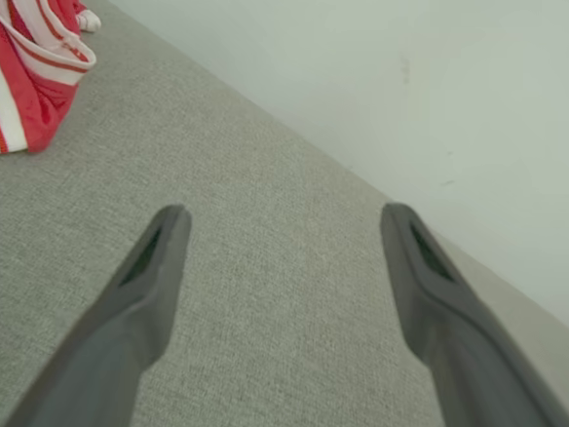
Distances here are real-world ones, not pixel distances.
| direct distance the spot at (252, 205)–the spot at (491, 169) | 46.4 cm |
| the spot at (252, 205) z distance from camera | 30.7 cm |
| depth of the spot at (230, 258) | 26.1 cm |
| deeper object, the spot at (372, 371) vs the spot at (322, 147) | the spot at (322, 147) |
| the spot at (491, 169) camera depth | 65.3 cm |
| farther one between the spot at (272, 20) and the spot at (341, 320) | the spot at (272, 20) |
